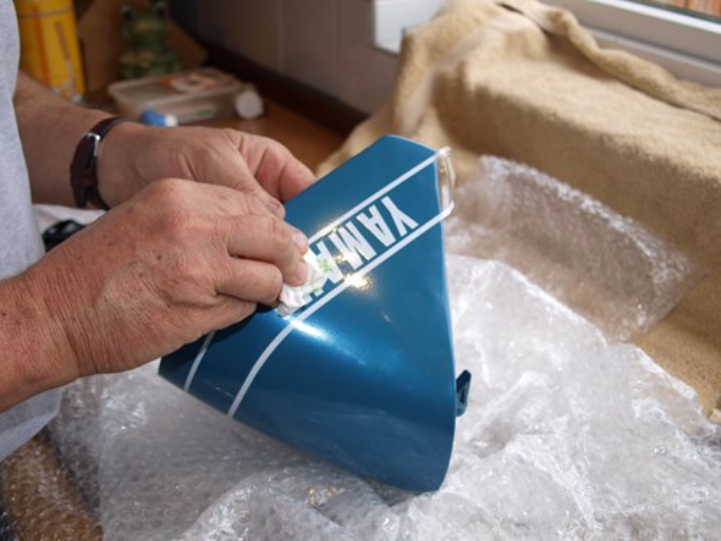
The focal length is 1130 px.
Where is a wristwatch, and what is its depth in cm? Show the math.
Location: (90, 163)
Opposite edges: (81, 208), (101, 120)
Apparent span = √((101 - 81)² + (208 - 120)²) = 90 px
Real span ≈ 7.5 cm
Distance = focal length × real span / apparent span = 1130 × 7.5 / 90 = 94.2 cm
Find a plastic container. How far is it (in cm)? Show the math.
Location: (179, 95)
Opposite edges: (113, 98), (240, 91)
Apparent span = √((240 - 113)² + (98 - 91)²) = 127 px
Real span ≈ 16.9 cm
Distance = focal length × real span / apparent span = 1130 × 16.9 / 127 = 150.4 cm
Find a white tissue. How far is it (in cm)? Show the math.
Location: (303, 290)
Opposite edges: (281, 315), (317, 261)
Apparent span = √((317 - 281)² + (315 - 261)²) = 65 px
Real span ≈ 4.4 cm
Distance = focal length × real span / apparent span = 1130 × 4.4 / 65 = 76.5 cm
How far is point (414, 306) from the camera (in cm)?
77.7
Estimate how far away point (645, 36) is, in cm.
111.6
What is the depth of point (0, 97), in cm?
83.6
